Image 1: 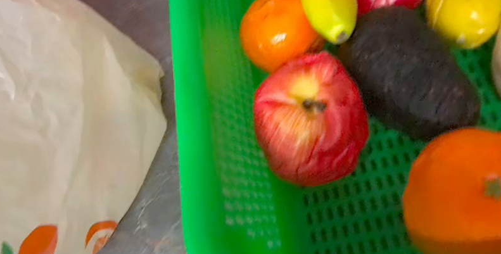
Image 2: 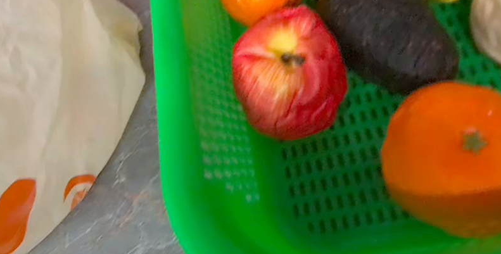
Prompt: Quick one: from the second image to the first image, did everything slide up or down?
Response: Down

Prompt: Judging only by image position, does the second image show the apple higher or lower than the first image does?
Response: Higher

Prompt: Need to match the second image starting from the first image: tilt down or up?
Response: Down

